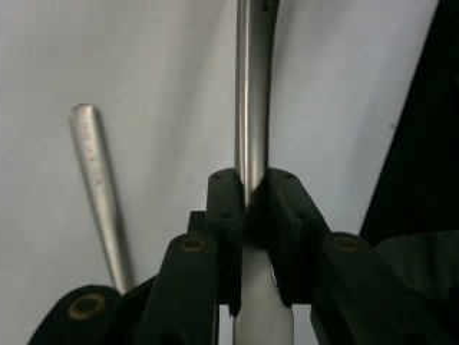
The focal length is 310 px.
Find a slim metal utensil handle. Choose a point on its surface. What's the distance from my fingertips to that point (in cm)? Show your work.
Where the fingertips would meet: pixel (251, 193), depth ≈ 11.4 cm
Slim metal utensil handle: pixel (86, 127), depth ≈ 14.4 cm
Forward = object depth − fingertip depth = 14.4 − 11.4 = 3.0 cm
Right of the fingertips ≈ -7.4 cm
Down from the fingertips ≈ -2.9 cm
Distance = √(forward² + right² + down²) = √(3.0² + (-7.4)² + (-2.9)²) = 8.5 cm
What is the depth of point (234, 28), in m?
0.153
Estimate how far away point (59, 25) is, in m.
0.145
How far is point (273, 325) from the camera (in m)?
0.081
